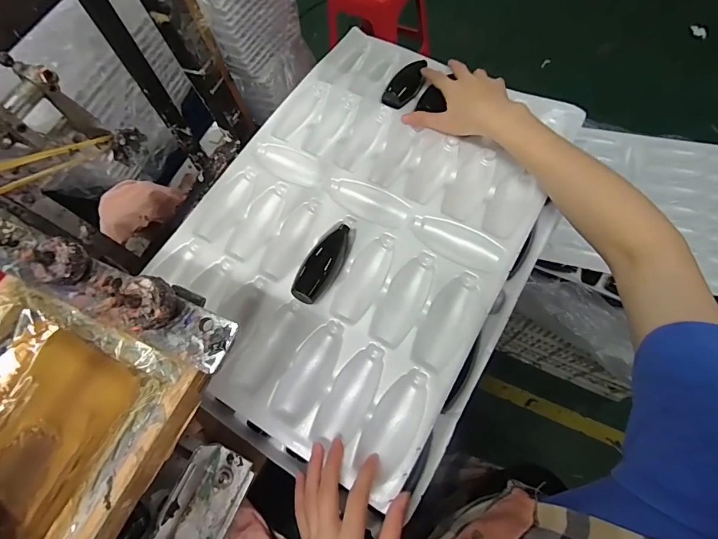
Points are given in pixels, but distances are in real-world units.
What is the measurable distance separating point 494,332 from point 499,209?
0.463 feet

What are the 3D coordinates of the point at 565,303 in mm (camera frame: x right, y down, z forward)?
(449, 74, 832)

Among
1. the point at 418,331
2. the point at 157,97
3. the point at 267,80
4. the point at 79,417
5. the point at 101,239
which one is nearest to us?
the point at 79,417

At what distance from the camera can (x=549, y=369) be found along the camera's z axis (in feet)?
4.258

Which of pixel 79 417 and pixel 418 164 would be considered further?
pixel 418 164

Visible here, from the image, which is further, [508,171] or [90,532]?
[508,171]

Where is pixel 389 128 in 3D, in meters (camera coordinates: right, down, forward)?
(0.041, -0.189, 0.514)

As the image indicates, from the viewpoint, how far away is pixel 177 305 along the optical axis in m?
0.227

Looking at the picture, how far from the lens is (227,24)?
1365 mm

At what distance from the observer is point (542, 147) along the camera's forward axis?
409mm

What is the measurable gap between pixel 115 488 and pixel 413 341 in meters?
0.272

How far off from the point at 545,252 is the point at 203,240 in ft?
2.453

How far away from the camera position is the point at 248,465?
0.351 meters

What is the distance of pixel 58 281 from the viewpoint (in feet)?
0.758

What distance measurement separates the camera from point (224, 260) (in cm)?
45.5

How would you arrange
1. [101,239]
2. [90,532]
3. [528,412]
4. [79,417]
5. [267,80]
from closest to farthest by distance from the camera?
[90,532] → [79,417] → [101,239] → [528,412] → [267,80]

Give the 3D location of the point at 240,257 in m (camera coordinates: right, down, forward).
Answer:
(-0.142, -0.014, 0.460)

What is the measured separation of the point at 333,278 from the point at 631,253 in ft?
0.950

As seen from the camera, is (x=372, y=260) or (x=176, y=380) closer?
(x=176, y=380)

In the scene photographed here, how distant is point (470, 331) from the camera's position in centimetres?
39.6

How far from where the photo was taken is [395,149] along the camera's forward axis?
19.65 inches

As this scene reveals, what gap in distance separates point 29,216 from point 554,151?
20.83 inches

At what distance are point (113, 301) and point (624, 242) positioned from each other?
404 mm
